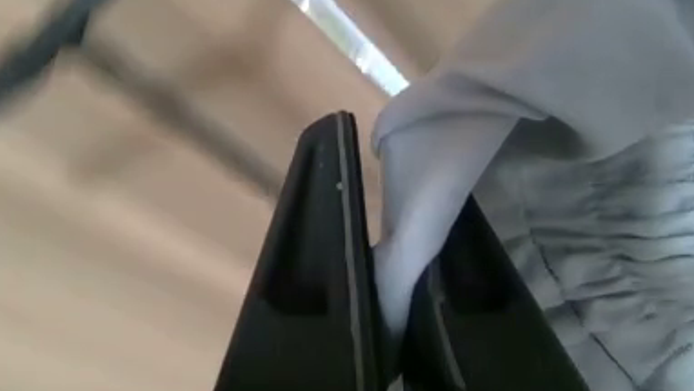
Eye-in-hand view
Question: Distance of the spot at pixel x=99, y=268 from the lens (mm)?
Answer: 890 millimeters

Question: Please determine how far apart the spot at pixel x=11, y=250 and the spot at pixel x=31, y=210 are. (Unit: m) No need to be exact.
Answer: 0.08 meters

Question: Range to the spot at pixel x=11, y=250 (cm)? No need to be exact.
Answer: 82 centimeters

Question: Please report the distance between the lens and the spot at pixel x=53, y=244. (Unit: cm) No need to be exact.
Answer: 83 centimeters

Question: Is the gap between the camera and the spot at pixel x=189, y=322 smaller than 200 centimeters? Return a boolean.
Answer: true

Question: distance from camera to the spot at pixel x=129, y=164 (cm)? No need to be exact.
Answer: 77 centimeters

